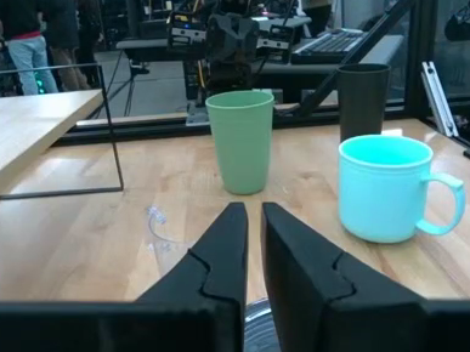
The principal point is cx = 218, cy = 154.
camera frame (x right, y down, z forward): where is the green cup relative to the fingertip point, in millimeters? (14, -11, 386)
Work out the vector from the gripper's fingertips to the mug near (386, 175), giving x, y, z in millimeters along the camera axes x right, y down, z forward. (142, 0, 243)
